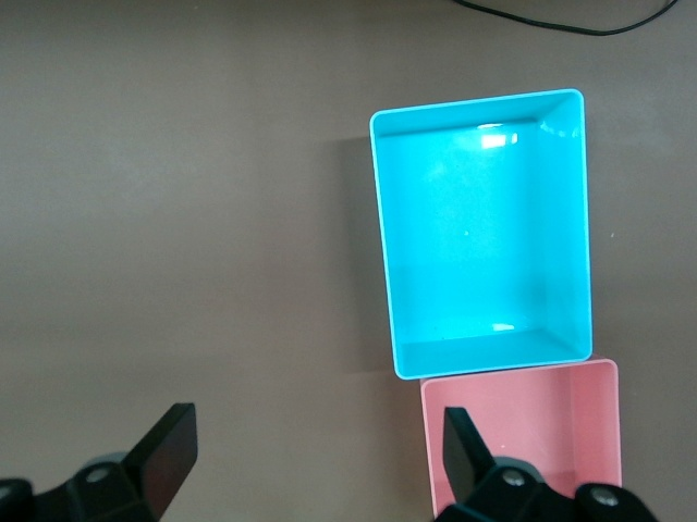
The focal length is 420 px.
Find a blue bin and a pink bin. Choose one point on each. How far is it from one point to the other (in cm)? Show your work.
Blue bin: pixel (480, 178), depth ~ 57.9 cm
Pink bin: pixel (550, 418), depth ~ 62.3 cm
Difference in the image plane ~ 36.7 cm
Depth difference = 62.3 - 57.9 = 4.4 cm
Total distance = sqrt(difference in the image plane**2 + depth difference**2) = sqrt(36.7**2 + 4.4**2) = 37.0 cm
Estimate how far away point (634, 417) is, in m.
0.621
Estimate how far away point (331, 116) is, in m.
0.571
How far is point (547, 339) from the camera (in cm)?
57.0
